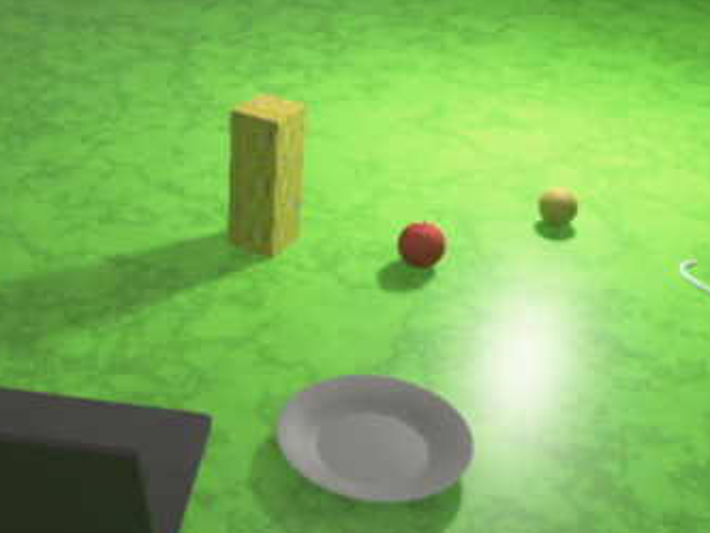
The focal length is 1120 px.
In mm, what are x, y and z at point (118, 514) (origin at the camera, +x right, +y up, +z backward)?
(-192, -201, -894)

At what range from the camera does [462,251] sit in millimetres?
1560

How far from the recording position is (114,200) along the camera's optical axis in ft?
5.298

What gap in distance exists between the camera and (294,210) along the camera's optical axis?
151.8cm

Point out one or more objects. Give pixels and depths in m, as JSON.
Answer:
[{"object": "plate", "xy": [375, 437], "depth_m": 1.190}, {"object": "ball", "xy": [559, 206], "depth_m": 1.607}, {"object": "box", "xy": [266, 174], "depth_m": 1.446}]

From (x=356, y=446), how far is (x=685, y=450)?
0.348 metres

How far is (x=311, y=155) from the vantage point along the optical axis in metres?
1.796

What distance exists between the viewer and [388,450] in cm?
117.4

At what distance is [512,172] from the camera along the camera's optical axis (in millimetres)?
1792

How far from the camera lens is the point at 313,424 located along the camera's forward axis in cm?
119.3

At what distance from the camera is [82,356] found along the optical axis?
1276 millimetres

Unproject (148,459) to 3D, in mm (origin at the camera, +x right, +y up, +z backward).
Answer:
(-209, -194, -1116)
